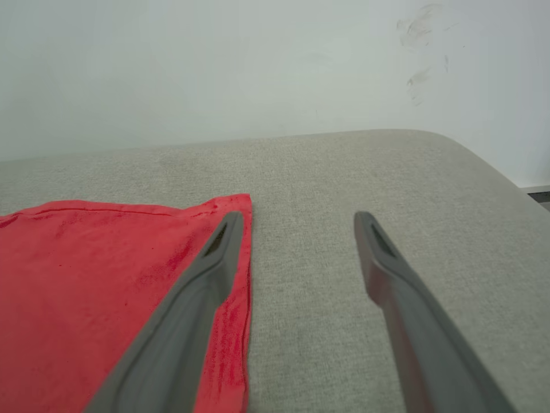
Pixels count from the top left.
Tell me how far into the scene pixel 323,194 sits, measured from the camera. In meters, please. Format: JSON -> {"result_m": 0.266}
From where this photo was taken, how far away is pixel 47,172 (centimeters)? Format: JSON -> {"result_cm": 34.4}
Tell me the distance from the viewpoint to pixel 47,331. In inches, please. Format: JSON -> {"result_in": 6.8}
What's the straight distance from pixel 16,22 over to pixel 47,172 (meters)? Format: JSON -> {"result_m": 0.315}
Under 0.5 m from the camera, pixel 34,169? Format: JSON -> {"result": true}
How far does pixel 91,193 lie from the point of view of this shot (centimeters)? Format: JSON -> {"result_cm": 29.5}
